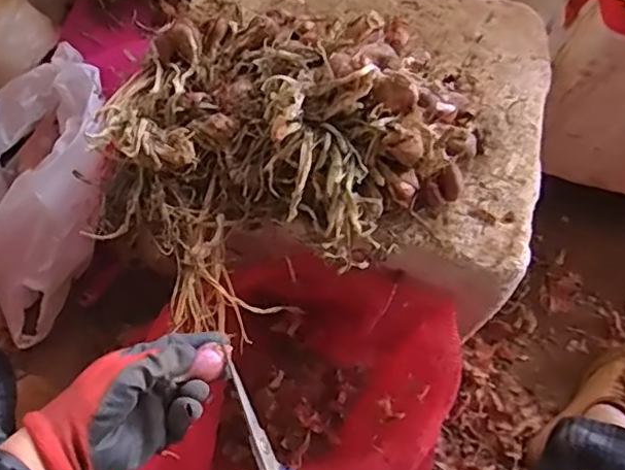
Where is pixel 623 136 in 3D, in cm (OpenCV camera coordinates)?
(44.4, -14.3, 90.6)

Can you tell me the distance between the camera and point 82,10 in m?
1.071

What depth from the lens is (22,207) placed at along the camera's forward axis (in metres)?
0.736

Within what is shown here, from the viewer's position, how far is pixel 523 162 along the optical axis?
2.234 feet

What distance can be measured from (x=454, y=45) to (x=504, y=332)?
1.399 feet

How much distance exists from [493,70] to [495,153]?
0.125m

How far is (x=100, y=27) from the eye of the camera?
1.066 m

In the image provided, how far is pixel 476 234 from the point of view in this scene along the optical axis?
63.3cm

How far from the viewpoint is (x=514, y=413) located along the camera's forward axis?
876 millimetres

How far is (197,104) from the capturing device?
594mm

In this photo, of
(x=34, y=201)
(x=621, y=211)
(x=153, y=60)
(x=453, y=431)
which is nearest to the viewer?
(x=153, y=60)

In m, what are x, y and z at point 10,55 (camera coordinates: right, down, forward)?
(-0.522, -0.311, 0.956)

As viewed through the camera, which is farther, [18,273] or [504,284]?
[18,273]

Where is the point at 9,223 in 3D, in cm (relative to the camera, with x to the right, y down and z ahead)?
(-40.3, -1.6, 74.0)

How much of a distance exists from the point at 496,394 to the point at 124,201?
59.6cm

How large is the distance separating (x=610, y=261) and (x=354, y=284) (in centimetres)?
59.5

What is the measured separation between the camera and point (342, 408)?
75.8cm

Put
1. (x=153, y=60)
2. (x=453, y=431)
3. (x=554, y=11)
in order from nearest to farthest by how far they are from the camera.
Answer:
1. (x=153, y=60)
2. (x=453, y=431)
3. (x=554, y=11)

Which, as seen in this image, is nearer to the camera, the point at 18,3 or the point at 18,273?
the point at 18,273

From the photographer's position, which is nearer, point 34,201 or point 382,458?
point 382,458

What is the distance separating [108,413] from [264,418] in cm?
34.4

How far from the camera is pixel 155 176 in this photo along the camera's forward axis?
1.919 feet

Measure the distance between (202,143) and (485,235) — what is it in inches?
12.16
